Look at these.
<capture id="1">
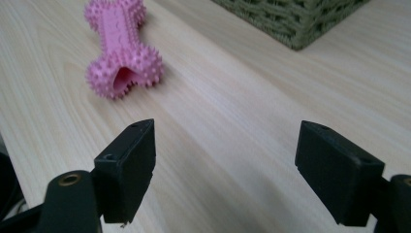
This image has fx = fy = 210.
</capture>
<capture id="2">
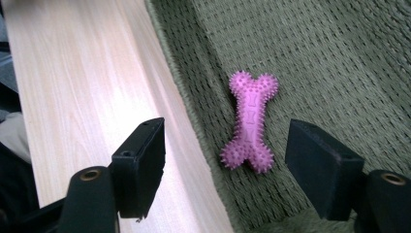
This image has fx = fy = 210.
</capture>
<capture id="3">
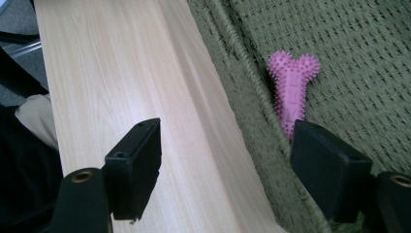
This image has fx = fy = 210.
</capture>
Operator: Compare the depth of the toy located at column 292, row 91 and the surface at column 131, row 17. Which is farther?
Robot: surface at column 131, row 17
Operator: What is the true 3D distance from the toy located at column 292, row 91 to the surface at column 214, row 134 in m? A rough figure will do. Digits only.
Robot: 0.10
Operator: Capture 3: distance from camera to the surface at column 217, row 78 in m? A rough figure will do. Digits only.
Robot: 0.28
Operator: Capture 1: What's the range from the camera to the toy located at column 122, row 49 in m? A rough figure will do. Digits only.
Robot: 0.16
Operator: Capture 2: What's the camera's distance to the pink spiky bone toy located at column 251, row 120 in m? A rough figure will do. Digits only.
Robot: 0.24
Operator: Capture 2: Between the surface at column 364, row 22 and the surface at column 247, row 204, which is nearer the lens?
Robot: surface at column 247, row 204
